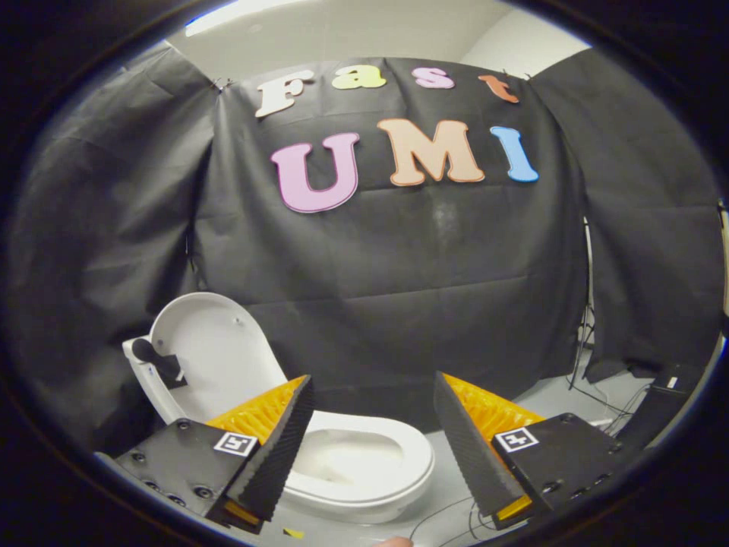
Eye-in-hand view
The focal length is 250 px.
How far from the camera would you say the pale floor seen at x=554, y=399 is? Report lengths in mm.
702 millimeters.
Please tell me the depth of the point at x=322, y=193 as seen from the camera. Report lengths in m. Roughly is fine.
0.75 meters.
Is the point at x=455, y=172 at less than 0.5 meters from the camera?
No.
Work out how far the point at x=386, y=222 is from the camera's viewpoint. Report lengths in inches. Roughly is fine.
29 inches.
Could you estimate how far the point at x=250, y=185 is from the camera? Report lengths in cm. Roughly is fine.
78 centimeters.
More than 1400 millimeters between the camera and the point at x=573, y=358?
No.
